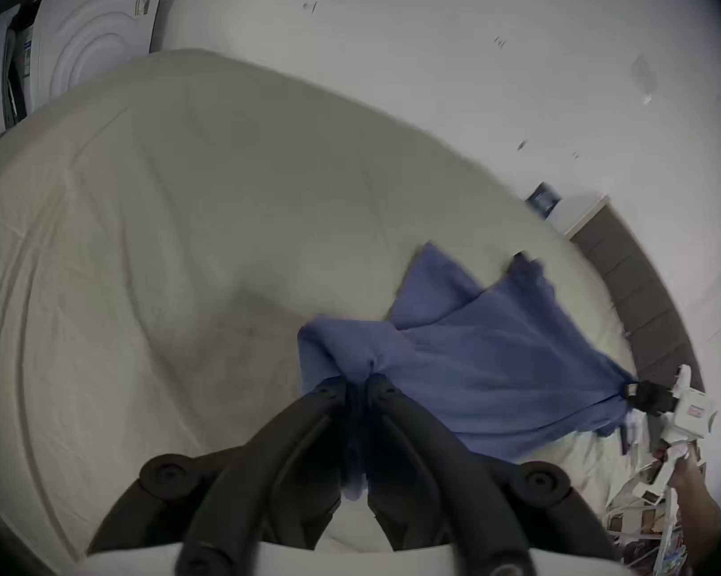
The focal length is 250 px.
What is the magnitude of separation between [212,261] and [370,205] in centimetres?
21.1

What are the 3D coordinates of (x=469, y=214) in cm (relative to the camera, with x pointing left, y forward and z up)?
(-22.4, 47.1, 14.8)

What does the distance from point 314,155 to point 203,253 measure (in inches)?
9.24

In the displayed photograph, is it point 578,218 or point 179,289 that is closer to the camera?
point 179,289

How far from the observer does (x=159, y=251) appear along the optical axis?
0.164m

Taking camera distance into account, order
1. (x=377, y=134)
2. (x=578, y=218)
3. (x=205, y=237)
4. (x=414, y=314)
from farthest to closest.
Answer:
(x=578, y=218)
(x=377, y=134)
(x=414, y=314)
(x=205, y=237)

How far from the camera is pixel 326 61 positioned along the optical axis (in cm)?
64.0

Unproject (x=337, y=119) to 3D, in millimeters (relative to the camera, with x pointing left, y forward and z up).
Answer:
(52, 475, 372)

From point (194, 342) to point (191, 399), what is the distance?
40 mm

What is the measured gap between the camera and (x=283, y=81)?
1.793 feet

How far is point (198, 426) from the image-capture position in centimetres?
12.4

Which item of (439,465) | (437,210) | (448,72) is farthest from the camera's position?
(448,72)

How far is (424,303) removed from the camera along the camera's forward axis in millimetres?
262

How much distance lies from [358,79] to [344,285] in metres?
0.866

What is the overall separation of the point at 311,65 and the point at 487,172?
80.7 cm

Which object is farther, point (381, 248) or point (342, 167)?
point (342, 167)

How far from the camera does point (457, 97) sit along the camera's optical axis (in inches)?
27.71

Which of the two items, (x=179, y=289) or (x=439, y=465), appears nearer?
(x=439, y=465)

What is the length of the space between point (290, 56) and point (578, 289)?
1.272 m

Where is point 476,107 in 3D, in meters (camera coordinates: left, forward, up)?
(-0.438, 0.721, 0.670)

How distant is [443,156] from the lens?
675mm

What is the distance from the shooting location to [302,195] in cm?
27.3

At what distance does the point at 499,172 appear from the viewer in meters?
0.912
